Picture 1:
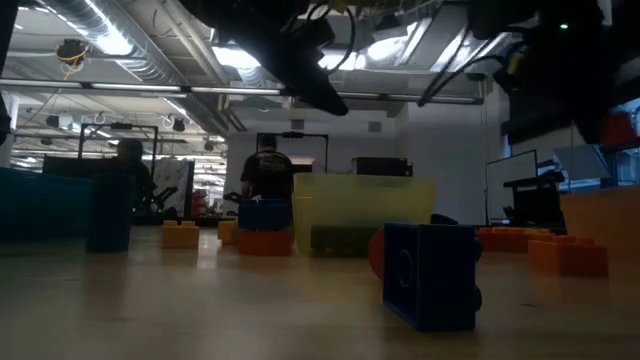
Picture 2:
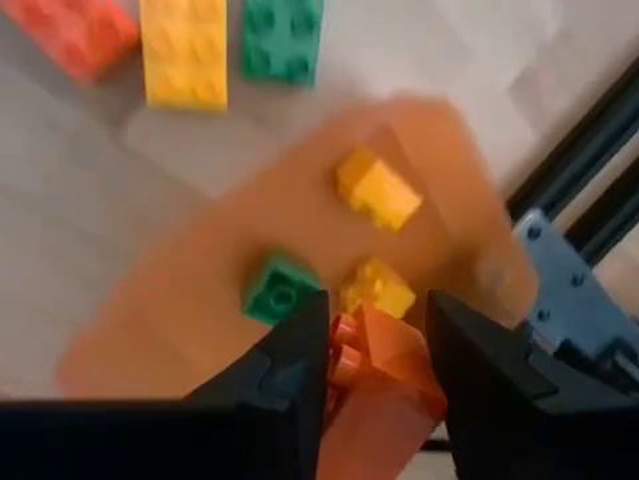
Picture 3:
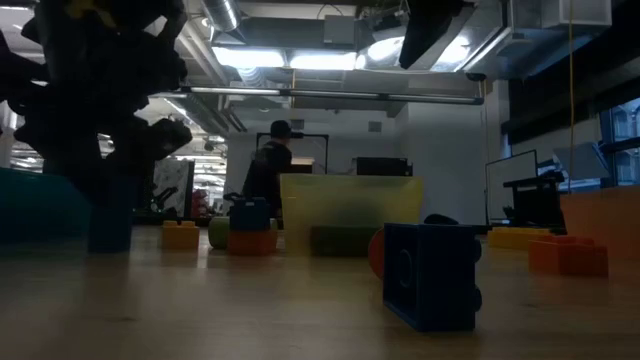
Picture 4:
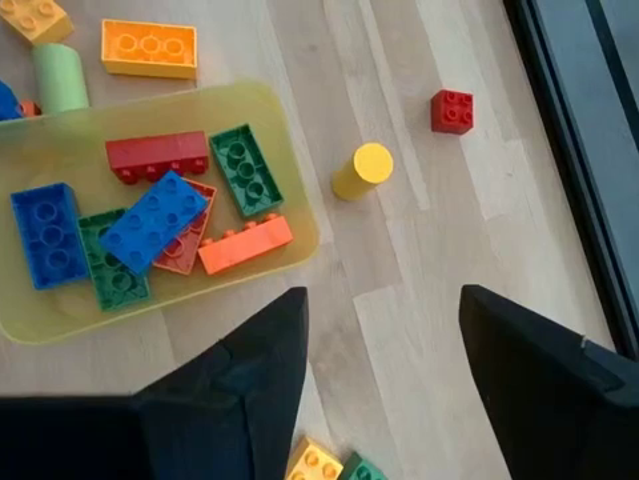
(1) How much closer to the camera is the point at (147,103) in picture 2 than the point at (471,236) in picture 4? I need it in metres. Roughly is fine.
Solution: 0.19 metres
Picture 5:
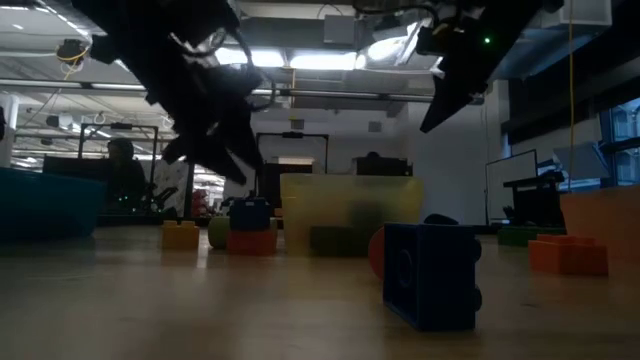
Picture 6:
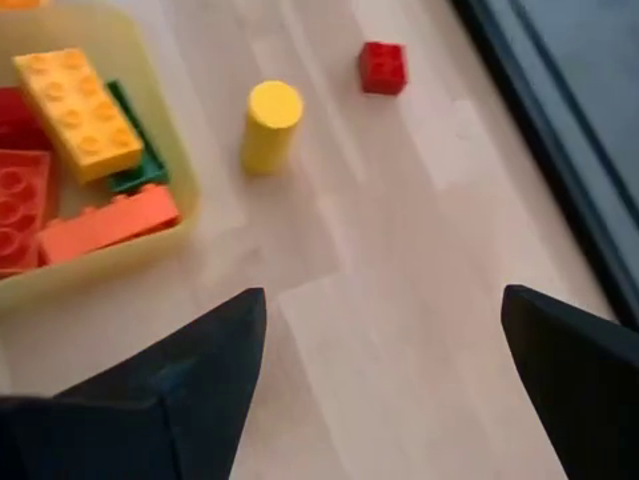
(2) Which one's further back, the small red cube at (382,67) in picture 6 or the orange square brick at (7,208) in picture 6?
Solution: The small red cube
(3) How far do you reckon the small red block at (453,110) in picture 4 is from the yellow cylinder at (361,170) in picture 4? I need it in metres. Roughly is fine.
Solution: Approximately 0.13 metres
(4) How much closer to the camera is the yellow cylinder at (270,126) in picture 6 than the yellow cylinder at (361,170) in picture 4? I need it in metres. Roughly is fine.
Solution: 0.07 metres
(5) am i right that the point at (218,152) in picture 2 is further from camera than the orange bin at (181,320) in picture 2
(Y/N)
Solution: N
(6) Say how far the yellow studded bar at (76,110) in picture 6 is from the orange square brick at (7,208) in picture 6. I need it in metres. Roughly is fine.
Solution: Approximately 0.06 metres
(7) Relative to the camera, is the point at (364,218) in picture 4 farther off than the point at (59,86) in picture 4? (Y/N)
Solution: Y
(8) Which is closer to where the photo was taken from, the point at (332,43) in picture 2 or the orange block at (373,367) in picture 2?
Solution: The orange block at (373,367) in picture 2
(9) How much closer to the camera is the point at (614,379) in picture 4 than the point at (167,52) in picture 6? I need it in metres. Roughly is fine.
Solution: 0.24 metres
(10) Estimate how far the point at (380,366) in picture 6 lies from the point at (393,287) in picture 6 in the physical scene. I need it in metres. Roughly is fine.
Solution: Approximately 0.05 metres
